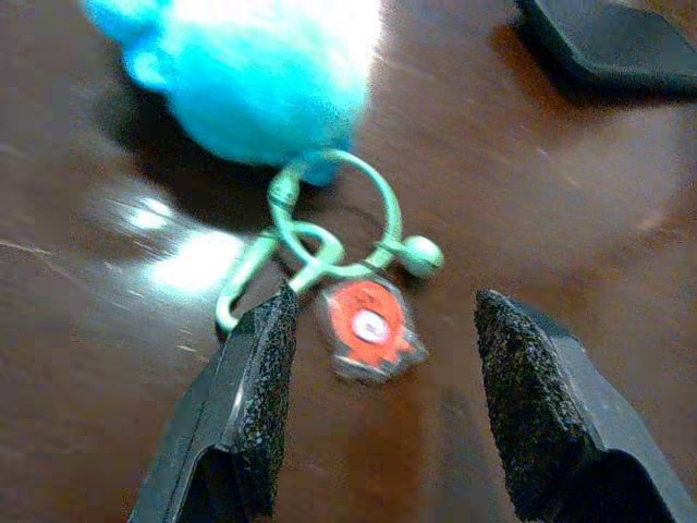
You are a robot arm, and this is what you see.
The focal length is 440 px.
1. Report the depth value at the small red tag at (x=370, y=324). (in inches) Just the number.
4.9
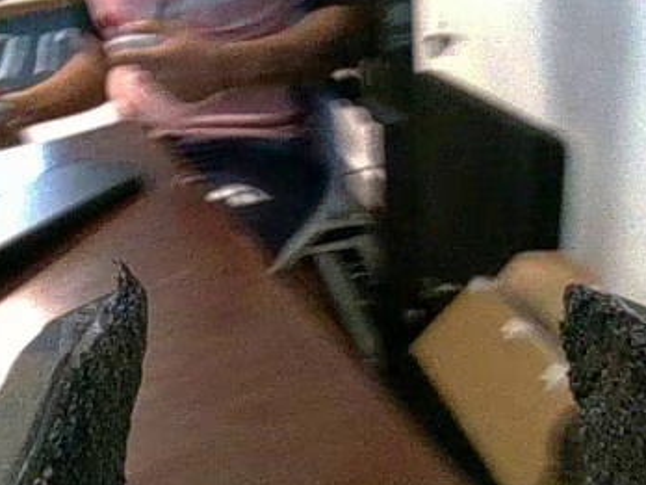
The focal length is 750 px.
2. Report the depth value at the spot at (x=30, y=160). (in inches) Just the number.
23.5
